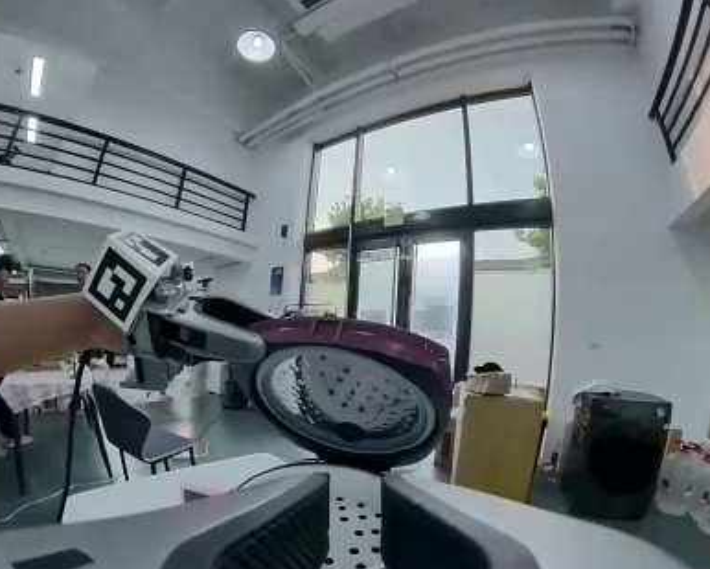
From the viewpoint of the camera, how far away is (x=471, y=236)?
319.9 cm

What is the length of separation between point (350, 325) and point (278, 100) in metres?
6.39

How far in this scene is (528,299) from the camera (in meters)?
2.76

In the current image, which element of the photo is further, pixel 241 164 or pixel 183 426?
pixel 241 164

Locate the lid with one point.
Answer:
(346,400)

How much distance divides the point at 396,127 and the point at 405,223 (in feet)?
5.62

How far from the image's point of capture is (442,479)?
6.109 ft

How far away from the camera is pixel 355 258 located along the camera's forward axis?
13.265ft

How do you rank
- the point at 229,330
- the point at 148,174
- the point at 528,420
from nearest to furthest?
1. the point at 229,330
2. the point at 528,420
3. the point at 148,174

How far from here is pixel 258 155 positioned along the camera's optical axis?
5352mm

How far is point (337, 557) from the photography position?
224mm

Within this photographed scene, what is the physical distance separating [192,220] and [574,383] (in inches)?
212.17

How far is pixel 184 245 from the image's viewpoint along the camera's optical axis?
4.13 meters

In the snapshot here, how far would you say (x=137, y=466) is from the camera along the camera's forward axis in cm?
160.9

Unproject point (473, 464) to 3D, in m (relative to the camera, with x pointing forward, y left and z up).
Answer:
(1.554, -0.825, -1.202)

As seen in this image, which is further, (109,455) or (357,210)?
(357,210)

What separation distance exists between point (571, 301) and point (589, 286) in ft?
0.77

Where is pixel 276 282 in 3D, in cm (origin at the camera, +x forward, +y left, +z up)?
(446.2, 126.0, 4.9)
